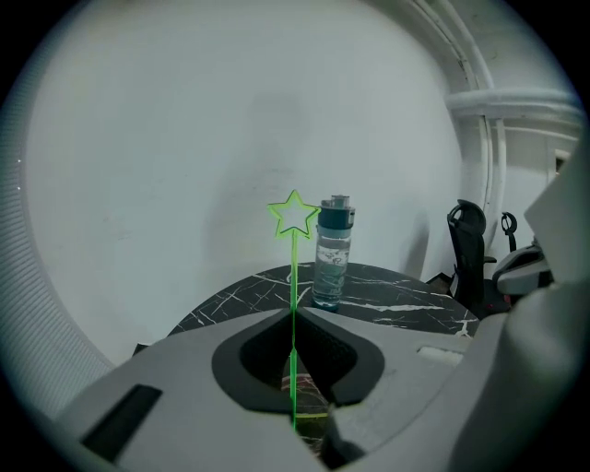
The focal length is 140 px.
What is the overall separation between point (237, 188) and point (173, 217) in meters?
0.269

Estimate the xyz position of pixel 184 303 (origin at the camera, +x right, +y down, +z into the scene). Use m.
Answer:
(-0.516, 0.318, 0.527)

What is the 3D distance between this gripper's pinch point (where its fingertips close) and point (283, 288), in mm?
309

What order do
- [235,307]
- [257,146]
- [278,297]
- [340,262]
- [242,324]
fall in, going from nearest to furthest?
[242,324] < [340,262] < [235,307] < [278,297] < [257,146]

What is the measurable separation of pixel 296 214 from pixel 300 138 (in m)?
0.307

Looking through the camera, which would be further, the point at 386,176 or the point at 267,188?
the point at 386,176

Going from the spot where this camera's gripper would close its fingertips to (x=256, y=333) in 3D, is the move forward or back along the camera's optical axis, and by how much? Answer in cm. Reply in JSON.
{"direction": "back", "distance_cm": 4.4}

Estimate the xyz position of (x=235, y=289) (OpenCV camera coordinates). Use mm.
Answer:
(-175, 157, 390)

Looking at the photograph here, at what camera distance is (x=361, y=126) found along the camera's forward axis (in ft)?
1.732

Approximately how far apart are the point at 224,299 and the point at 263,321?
1.106 ft

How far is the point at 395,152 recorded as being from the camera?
625mm

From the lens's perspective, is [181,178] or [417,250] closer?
[181,178]

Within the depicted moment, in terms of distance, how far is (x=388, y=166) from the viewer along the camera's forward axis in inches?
25.14

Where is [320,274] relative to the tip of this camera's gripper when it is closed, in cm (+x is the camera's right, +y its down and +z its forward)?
(5.0, 2.6, 17.9)

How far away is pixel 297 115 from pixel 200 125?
0.363 meters

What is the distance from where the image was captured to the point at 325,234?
25.5cm

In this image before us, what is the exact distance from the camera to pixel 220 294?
362mm

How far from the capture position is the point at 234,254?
1.786ft

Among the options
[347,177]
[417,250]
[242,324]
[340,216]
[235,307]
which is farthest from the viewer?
[417,250]

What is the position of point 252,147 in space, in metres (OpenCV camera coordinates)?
(-0.150, -0.325, 0.445)

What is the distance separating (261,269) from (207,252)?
0.774 ft

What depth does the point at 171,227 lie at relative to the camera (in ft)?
1.420

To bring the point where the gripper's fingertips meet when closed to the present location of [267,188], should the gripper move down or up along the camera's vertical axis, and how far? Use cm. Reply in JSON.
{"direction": "up", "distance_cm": 24.0}

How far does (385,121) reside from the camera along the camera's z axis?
0.546 metres

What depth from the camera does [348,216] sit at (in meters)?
0.233

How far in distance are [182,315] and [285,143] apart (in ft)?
3.042
